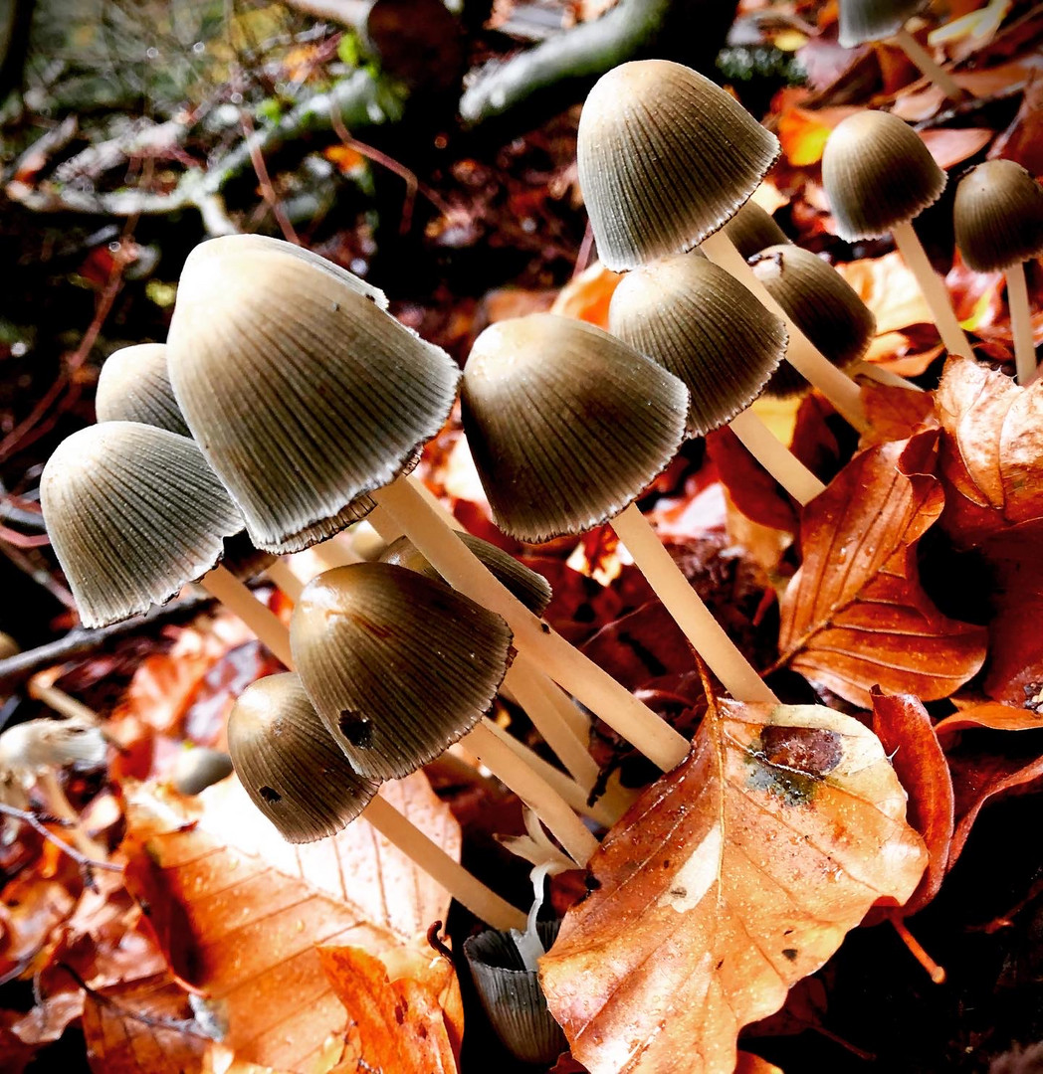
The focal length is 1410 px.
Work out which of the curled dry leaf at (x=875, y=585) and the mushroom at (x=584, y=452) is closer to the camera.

mushroom

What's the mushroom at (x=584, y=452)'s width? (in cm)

2.9

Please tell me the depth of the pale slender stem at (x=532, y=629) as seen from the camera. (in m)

0.197

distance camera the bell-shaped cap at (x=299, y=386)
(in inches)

6.5

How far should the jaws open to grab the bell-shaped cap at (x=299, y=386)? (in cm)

3.6

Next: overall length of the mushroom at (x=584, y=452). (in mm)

57

